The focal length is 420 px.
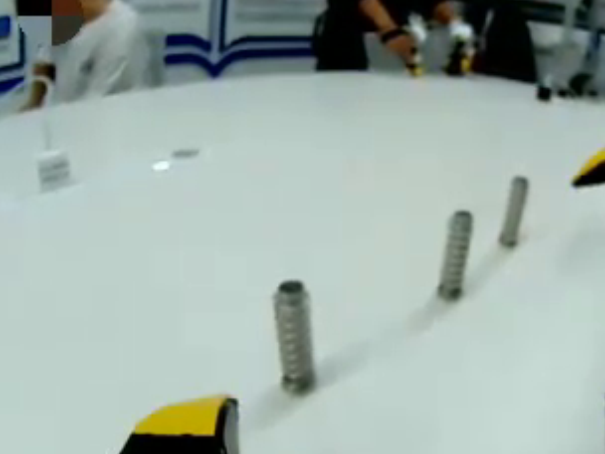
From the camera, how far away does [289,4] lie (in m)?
2.31

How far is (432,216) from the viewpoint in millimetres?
364

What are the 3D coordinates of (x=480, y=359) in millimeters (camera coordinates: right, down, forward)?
(92, 73, 205)

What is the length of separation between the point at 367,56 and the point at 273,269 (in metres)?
1.39

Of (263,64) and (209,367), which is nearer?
(209,367)

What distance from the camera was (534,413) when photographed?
0.547 feet

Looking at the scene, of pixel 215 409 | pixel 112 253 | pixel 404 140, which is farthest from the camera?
pixel 404 140

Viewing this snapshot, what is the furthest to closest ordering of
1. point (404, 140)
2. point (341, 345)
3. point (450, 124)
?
point (450, 124)
point (404, 140)
point (341, 345)

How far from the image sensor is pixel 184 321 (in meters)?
0.24

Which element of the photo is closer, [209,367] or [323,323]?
[209,367]

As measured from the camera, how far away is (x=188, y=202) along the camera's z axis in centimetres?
38.7

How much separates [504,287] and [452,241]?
6.4cm

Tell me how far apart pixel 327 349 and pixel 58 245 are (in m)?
0.24

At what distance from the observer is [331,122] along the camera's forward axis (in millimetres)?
673

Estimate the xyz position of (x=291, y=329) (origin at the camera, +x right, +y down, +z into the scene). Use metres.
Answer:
(-0.006, 0.043, 0.175)

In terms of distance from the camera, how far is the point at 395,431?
0.558 feet

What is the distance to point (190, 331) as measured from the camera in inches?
9.14

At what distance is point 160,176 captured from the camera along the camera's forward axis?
443 millimetres

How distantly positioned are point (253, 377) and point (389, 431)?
0.07m

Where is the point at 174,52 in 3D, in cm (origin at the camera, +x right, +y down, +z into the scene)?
(-73.0, -89.2, 206.1)

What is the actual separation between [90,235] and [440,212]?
31.1 cm

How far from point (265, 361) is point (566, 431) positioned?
0.501 ft

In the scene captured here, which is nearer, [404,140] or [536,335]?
[536,335]
